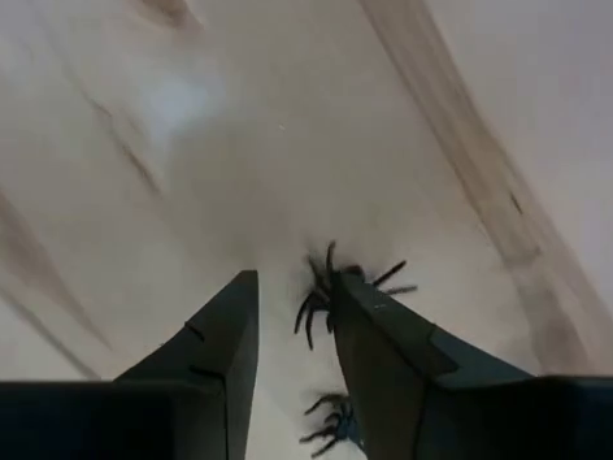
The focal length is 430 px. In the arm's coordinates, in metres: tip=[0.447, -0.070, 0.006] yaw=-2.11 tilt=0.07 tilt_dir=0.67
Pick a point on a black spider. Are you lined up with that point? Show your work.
Black spider: at (322, 290)
Where the gripper would land: (305, 282)
Gap right in the picture ≈ 0.004 m
Gap up in the picture ≈ -0.003 m
Picture right, in the arm's axes = (cos(yaw), sin(yaw)) = (cos(-2.11), sin(-2.11)) = (-0.513, -0.858)
Picture up, in the arm's axes = (-sin(yaw), cos(yaw)) = (0.858, -0.513)
Move = gap right × picture right + gap up × picture up = 0.004 × (-0.513, -0.858) + (-0.003) × (0.858, -0.513) = (-0.005, -0.002) m
Target = tip + move = (0.447, -0.070) + (-0.005, -0.002) = (0.442, -0.072) m
Distance to move = √((-0.005)² + (-0.002)²) = 0.005 m
Lined up (within 0.02 m)? 0.005 < 0.02, so yes
